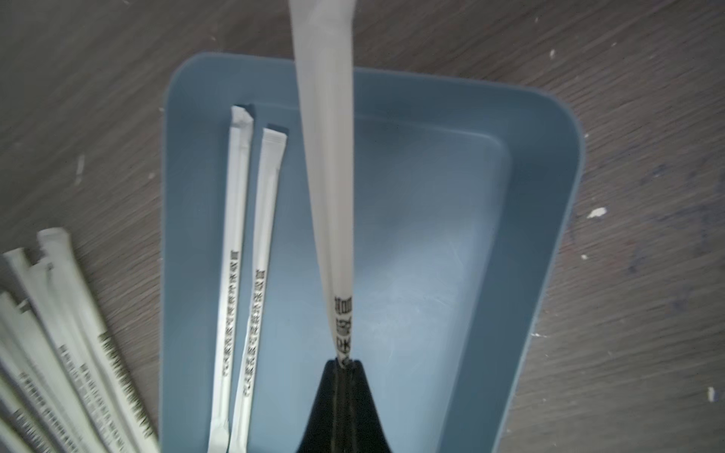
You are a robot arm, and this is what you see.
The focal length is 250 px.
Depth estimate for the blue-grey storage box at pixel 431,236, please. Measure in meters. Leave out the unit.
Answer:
0.145
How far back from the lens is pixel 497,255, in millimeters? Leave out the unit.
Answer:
141
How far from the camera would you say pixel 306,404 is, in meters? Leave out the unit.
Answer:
0.177
